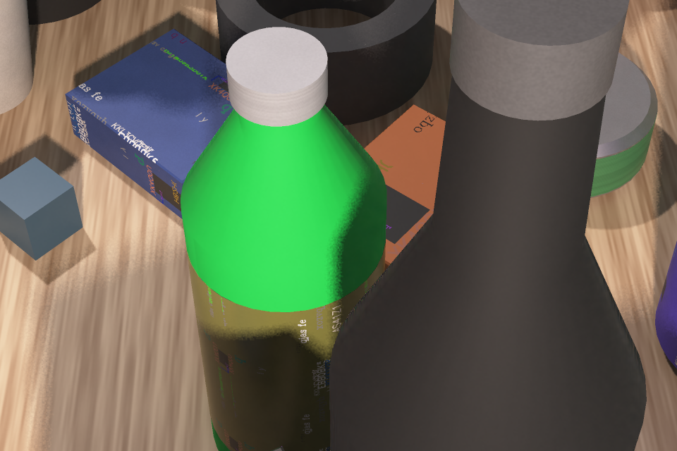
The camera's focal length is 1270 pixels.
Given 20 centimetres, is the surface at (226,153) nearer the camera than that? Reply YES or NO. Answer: NO
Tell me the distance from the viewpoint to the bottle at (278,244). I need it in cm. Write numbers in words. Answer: thirty-nine centimetres
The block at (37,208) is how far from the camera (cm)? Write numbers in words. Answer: fifty-six centimetres
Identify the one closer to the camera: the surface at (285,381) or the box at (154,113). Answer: the surface at (285,381)
